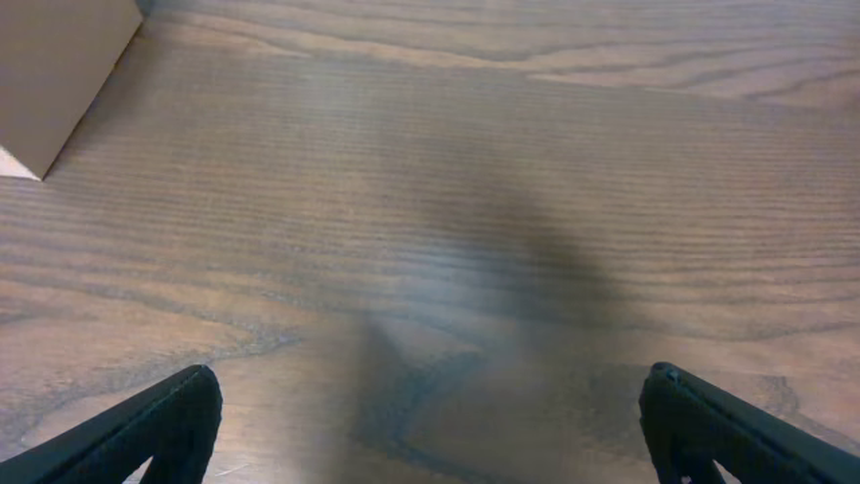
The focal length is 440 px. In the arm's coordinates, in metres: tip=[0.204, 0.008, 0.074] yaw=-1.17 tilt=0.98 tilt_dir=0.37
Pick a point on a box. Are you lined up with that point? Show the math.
Box: pixel (67, 35)
Where the gripper would land if lowered vertically: (412, 447)
Error right in the image ≈ -0.188 m
Error up in the image ≈ 0.188 m
Image right, in the arm's axes = (cos(yaw), sin(yaw)) = (cos(-1.17), sin(-1.17)) = (0.390, -0.921)
Image up, in the arm's axes = (-sin(yaw), cos(yaw)) = (0.921, 0.390)
Move = error right × image right + error up × image up = -0.188 × (0.390, -0.921) + 0.188 × (0.921, 0.390) = (0.100, 0.246) m
Goal = tip + move = (0.204, 0.008) + (0.100, 0.246) = (0.304, 0.254) m
Length of the move = √(0.100² + 0.246²) = 0.266 m
Lined up (within 0.02 m)? 0.266 ≥ 0.02, so no
